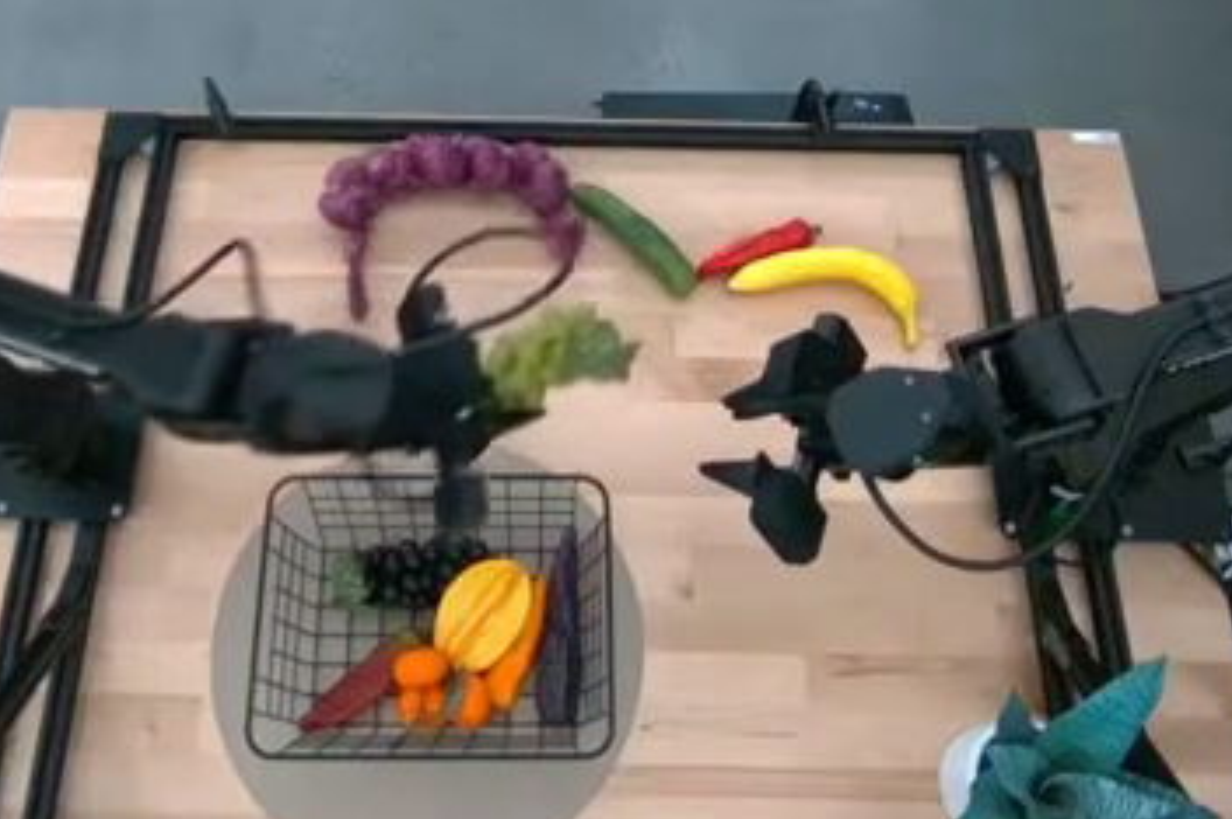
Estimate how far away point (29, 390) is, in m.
0.89
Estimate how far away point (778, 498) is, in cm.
73.0
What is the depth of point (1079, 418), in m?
0.66
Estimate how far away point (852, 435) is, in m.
0.66
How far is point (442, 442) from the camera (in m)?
0.78
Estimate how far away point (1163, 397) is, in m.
0.86
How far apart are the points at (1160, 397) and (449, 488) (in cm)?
55.3
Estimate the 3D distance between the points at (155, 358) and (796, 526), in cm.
42.5
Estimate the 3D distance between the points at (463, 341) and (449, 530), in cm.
13.1
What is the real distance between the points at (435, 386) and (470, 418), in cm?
6.7
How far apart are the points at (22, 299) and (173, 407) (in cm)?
11.2
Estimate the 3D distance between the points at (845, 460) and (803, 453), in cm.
3.4
